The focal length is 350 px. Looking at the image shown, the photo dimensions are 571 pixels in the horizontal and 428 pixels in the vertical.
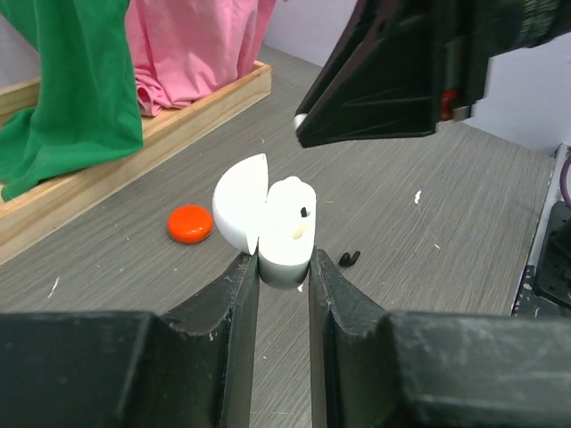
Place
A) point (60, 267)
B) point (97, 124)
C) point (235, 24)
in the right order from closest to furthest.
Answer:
point (60, 267)
point (97, 124)
point (235, 24)

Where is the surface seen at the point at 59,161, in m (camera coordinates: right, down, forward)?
(-0.234, -0.056, 0.358)

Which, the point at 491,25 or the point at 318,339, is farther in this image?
the point at 491,25

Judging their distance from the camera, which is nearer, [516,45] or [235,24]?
[516,45]

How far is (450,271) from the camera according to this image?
15.77 inches

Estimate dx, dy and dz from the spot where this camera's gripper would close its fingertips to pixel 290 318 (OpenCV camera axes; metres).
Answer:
(0.007, 0.082, 0.188)

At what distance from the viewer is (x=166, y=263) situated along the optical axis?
0.367m

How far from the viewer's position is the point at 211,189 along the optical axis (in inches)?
17.96

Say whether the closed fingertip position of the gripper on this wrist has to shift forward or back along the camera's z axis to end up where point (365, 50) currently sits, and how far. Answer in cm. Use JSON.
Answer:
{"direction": "forward", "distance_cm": 2.8}

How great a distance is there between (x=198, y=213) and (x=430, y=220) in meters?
0.296

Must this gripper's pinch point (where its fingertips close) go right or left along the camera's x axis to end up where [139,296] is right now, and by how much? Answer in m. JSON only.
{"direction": "left", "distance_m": 0.139}

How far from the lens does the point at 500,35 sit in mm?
165

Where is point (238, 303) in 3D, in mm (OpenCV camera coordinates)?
(-12, 22, 88)

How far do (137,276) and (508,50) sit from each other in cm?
34.7

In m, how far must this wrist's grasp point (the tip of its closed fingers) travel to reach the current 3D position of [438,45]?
0.124

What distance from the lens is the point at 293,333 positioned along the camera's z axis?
1.070ft

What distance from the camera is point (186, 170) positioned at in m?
0.477

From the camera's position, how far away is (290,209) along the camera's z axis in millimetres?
139

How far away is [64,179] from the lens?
14.39 inches

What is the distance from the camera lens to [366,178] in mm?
509

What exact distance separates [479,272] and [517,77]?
0.429 meters

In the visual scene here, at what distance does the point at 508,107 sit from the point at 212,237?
61.3cm

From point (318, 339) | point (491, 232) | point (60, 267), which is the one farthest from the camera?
point (491, 232)

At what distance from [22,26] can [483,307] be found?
613 millimetres

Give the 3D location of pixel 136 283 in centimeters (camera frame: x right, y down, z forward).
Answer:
(-14.7, 6.7, 34.6)

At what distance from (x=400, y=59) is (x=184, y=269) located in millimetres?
283
